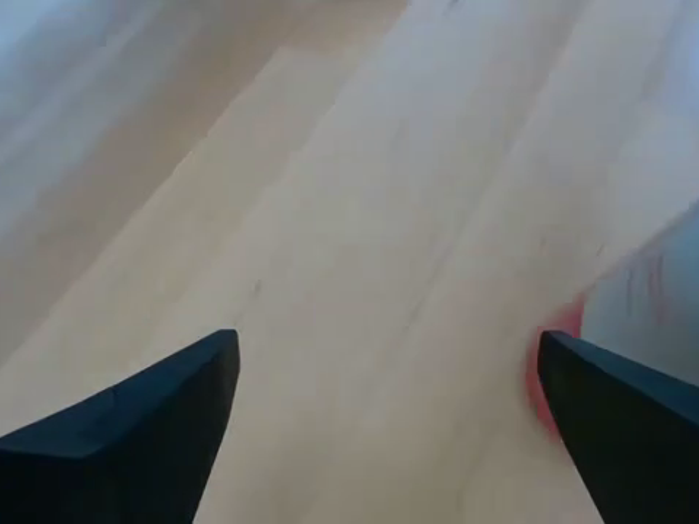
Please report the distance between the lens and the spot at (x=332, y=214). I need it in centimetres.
That's 22.6cm.
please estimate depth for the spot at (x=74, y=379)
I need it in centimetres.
I'd estimate 19.6cm.
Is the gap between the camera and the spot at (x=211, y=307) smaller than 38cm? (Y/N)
Y
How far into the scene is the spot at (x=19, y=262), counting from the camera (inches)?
About 8.6in.
